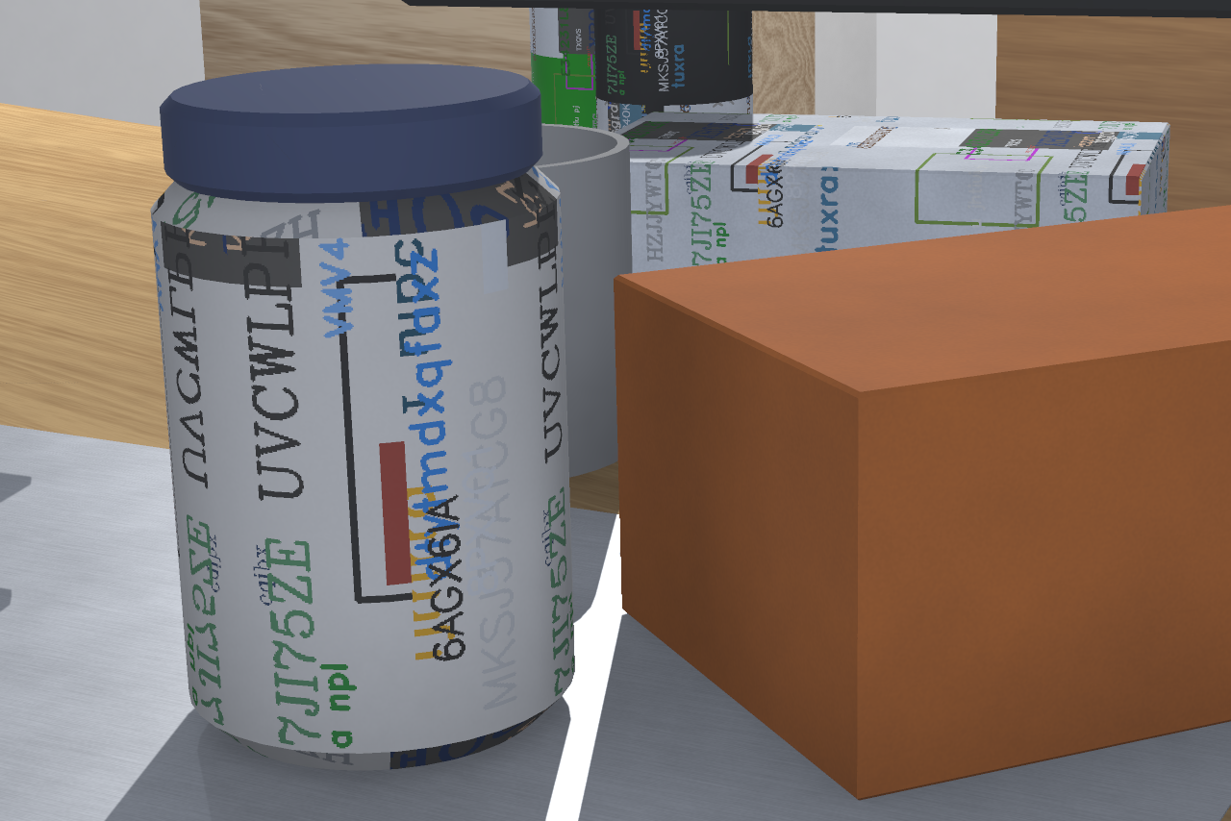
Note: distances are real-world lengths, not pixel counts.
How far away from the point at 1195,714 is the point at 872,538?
0.263ft

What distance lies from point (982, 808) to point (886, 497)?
0.06 m

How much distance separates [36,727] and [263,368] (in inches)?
3.75

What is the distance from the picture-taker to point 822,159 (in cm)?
66.8

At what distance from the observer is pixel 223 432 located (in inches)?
15.80

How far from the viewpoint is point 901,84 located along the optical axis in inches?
157.25

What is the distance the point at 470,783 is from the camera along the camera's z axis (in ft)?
1.35

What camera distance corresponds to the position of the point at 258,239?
387 millimetres

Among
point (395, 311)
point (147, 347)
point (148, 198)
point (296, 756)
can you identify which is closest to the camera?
point (395, 311)

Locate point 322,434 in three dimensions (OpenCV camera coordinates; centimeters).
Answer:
(-4.9, 0.4, 39.4)

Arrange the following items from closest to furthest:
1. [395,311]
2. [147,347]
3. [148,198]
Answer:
[395,311]
[147,347]
[148,198]

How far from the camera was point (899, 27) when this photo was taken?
3.97 m

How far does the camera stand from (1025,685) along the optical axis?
407 millimetres

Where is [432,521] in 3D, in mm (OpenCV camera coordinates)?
(-31, 19, 401)

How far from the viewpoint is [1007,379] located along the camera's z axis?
15.36 inches

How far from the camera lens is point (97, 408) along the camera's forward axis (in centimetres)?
66.0

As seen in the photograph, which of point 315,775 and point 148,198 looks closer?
point 315,775

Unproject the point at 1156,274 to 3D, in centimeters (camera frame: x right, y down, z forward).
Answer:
(10.6, -2.7, 45.9)

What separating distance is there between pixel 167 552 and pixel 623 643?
0.402 feet

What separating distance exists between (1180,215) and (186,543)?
23.3 cm

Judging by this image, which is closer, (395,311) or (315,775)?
(395,311)

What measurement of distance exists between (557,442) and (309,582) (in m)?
0.05
